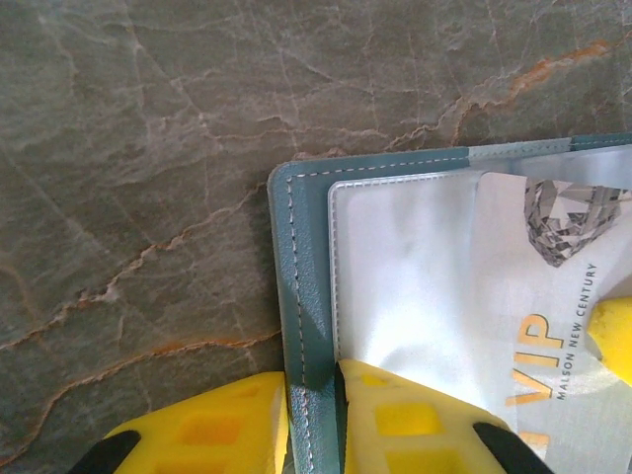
Check which of the spot at pixel x=458, y=240 and the spot at pixel x=27, y=111 is farther from the camera.
Answer: The spot at pixel x=458, y=240.
So how far away from us is the teal stitched folding wallet at x=296, y=296 in this picture?
Answer: ~8.8cm.
Need depth of the spot at pixel x=149, y=395 from the camera.
Answer: ~7.9cm.
